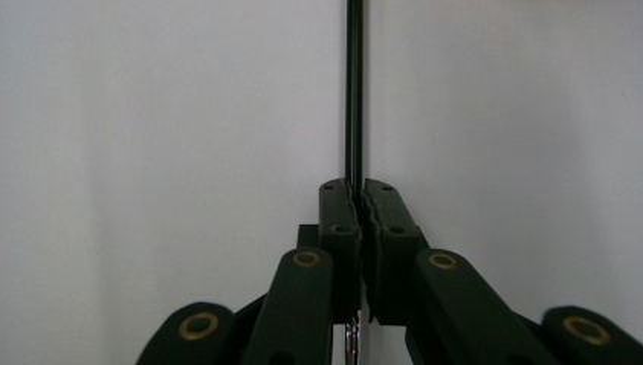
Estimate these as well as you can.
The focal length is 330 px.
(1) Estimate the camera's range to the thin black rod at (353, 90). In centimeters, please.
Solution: 13.4
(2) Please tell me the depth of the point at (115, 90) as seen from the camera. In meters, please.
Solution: 0.138
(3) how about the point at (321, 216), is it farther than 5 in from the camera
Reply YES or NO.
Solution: NO
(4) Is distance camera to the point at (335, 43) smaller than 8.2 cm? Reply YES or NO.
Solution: NO
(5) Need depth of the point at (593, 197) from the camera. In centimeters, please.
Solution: 12.8
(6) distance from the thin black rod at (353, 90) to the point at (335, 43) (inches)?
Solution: 0.9
